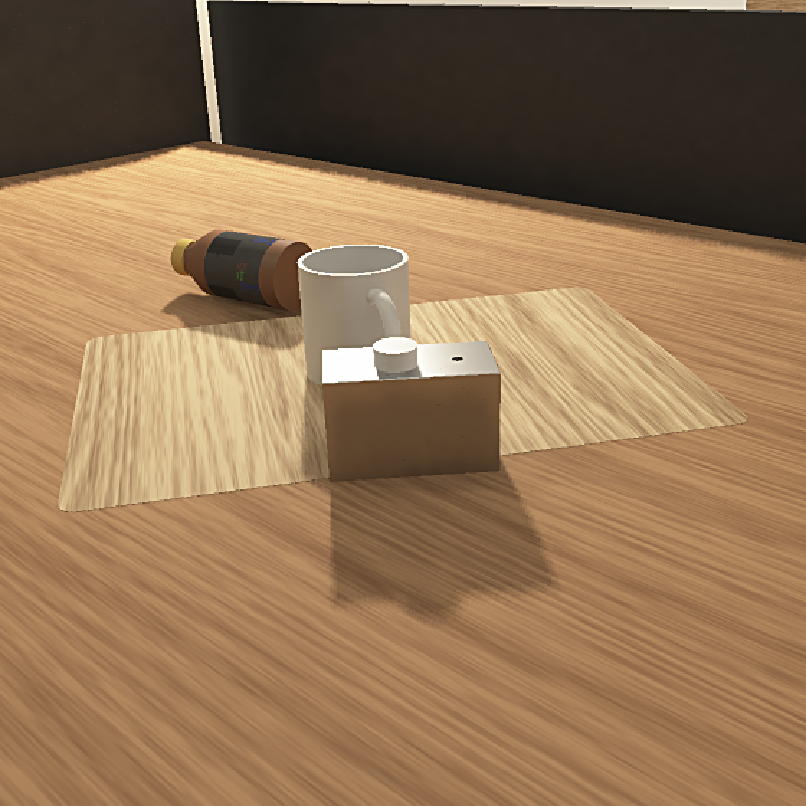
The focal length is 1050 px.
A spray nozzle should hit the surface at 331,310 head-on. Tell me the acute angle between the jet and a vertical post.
90°

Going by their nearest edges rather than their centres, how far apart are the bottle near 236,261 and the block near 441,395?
0.225m

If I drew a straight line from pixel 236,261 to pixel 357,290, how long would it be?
0.196m

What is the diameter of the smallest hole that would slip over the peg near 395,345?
0.024m

